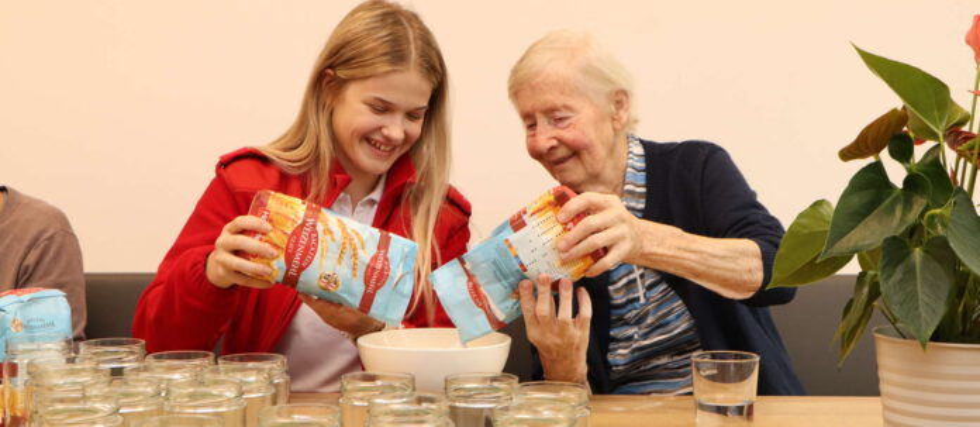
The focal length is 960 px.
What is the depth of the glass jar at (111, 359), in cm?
104.8
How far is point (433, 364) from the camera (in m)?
1.102
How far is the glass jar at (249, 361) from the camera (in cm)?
103.1
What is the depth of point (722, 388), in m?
1.023
